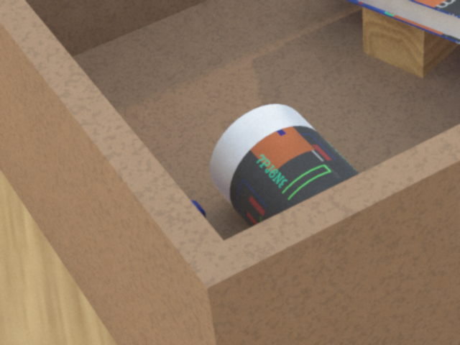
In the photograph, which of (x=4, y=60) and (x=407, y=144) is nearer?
(x=4, y=60)

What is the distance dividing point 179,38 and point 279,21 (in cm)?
4.7

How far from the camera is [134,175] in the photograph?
31.1 centimetres

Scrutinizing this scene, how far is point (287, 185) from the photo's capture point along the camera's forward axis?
0.412 meters

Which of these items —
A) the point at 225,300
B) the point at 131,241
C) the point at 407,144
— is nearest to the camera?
the point at 225,300

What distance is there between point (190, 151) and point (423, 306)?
6.85 inches

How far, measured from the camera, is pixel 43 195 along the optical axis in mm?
428

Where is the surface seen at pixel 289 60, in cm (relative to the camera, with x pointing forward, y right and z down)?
(52.5, 2.6, -5.0)

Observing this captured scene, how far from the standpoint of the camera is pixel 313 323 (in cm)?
31.3

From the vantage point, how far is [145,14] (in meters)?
0.549

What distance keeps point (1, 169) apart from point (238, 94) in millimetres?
106

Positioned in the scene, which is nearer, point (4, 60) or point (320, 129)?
point (4, 60)

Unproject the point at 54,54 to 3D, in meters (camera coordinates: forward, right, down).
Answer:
(0.352, -0.052, -0.035)

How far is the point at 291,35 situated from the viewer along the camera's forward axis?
1.765 ft

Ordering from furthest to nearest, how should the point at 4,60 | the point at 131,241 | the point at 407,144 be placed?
the point at 407,144, the point at 4,60, the point at 131,241

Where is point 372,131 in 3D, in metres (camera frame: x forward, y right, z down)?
(0.487, 0.059, -0.017)

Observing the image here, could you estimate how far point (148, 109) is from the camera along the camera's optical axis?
0.510 metres

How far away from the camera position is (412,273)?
0.324 m

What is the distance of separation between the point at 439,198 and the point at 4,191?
230 millimetres

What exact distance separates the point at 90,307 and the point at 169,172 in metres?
0.072

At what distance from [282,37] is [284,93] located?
0.129 feet

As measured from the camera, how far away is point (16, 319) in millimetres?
436
